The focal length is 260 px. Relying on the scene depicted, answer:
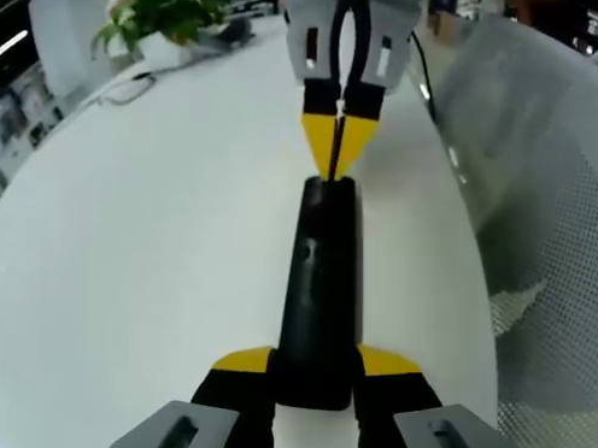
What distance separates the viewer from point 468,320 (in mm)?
119

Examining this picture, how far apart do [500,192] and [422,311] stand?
134 millimetres

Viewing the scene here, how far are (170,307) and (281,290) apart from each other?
7.5 centimetres

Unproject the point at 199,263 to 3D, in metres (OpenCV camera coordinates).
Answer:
(-0.068, 0.027, 0.165)

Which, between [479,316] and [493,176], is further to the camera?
[493,176]

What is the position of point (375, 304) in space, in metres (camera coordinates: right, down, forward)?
(0.043, 0.046, 0.135)

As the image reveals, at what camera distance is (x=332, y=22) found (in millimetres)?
111

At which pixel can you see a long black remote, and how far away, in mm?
(317, 271), 137 mm

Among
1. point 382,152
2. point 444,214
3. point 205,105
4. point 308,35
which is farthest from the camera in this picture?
point 205,105

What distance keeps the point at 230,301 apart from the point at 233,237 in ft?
0.155

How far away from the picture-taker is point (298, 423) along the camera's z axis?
0.331 feet

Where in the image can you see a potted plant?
(166,12)

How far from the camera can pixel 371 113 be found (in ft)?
0.464

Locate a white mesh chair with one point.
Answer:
(570, 224)

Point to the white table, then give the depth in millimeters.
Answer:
(136,258), 173 millimeters

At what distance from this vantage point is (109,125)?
1.210ft

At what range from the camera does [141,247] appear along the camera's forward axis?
0.587 ft

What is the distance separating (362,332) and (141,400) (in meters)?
0.143

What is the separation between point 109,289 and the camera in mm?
157

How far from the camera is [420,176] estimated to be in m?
0.191

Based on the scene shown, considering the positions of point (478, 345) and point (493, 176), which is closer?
point (478, 345)
